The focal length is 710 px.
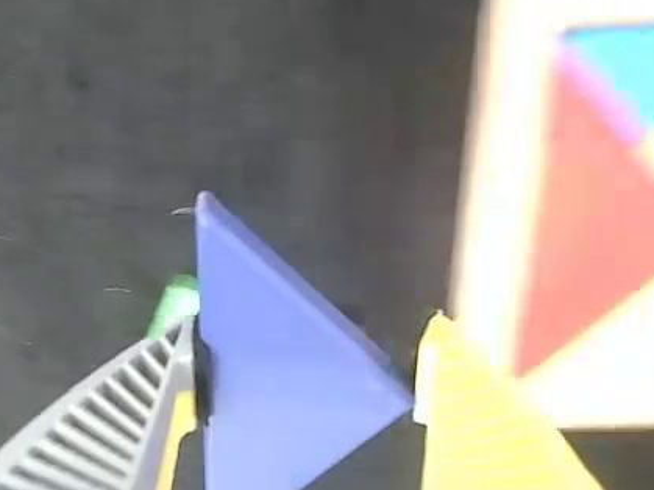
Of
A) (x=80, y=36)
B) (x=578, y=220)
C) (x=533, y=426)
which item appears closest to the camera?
(x=533, y=426)

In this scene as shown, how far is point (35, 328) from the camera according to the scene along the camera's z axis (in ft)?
0.635

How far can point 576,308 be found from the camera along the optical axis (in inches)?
7.83

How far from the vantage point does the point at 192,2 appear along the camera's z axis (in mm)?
160

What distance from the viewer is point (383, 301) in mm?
199

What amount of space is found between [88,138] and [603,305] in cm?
14.2

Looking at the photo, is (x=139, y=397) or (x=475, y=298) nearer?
(x=139, y=397)

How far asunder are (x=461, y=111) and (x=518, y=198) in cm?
2.7

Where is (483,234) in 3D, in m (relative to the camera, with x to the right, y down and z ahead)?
(0.040, -0.003, 0.190)

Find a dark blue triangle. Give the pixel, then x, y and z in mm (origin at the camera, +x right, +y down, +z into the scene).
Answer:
(280, 383), at (-8, 24, 122)

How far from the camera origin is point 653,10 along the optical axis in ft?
0.554

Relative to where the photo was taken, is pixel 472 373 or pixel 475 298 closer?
pixel 472 373

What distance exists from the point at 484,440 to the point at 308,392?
0.106 ft

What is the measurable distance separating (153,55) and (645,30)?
0.113 meters

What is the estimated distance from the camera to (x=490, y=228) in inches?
7.42

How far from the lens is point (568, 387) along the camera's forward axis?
0.694 ft

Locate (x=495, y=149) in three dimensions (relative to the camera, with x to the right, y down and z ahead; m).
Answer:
(0.041, -0.024, 0.179)

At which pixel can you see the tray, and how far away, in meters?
[483,178], 0.184 meters

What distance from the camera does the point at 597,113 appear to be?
177 millimetres
